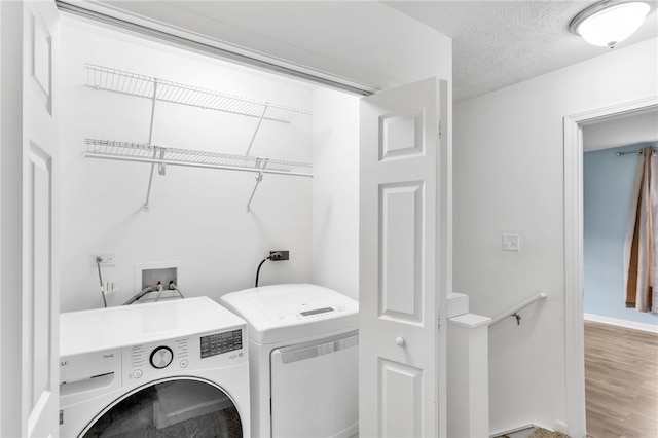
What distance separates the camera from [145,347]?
133 centimetres

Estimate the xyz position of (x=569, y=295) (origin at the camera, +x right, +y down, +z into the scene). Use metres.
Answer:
(1.47, 0.47, 2.05)

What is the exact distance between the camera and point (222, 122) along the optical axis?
7.66 ft

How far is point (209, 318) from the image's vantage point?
163 cm

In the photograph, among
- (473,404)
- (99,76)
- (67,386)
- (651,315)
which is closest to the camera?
(67,386)

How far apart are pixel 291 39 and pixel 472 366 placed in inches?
65.4

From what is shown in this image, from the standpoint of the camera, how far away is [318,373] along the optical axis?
5.74 ft

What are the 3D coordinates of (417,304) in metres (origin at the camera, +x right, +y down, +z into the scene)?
(0.37, 0.36, 1.41)

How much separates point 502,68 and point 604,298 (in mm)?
4149

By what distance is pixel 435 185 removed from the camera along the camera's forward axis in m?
1.35

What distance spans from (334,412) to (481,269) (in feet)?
4.87

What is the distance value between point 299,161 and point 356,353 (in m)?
1.51

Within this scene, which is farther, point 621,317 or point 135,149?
point 621,317

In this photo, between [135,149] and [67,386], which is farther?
[135,149]

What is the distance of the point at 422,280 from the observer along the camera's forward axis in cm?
140

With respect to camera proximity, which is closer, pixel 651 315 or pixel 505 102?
pixel 505 102

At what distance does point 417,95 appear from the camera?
1418 millimetres

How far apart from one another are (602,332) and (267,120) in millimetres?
4695

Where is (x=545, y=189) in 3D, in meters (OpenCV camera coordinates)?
(1.40, -0.19, 2.17)

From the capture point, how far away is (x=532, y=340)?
2.22m

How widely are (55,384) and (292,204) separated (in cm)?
189

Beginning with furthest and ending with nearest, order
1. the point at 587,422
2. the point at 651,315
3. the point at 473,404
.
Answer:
the point at 651,315, the point at 587,422, the point at 473,404

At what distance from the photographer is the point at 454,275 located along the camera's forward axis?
2.73m
